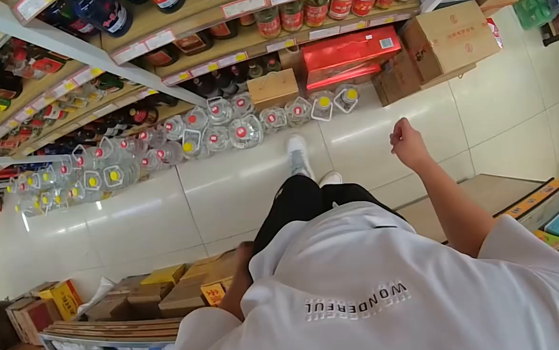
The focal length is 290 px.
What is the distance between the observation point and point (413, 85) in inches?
38.41

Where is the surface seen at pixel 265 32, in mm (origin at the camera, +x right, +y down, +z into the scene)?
(-40, -388, 729)

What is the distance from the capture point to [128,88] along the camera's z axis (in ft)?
2.716

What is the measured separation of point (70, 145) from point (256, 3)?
1310mm

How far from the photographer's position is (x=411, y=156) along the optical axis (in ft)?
1.853

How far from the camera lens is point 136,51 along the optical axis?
548mm

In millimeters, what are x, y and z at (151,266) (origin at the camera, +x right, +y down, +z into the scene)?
(-796, 592, 1645)

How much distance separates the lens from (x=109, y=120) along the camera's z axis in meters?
1.213

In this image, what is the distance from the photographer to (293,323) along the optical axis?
0.267m

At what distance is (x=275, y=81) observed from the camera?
1.111 meters

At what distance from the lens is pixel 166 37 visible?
541 millimetres

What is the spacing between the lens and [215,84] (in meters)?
1.217

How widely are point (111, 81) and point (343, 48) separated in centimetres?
79.3

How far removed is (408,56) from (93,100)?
45.24 inches

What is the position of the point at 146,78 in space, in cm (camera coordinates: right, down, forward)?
(-40.2, -27.7, 77.3)

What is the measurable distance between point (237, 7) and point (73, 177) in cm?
153.2
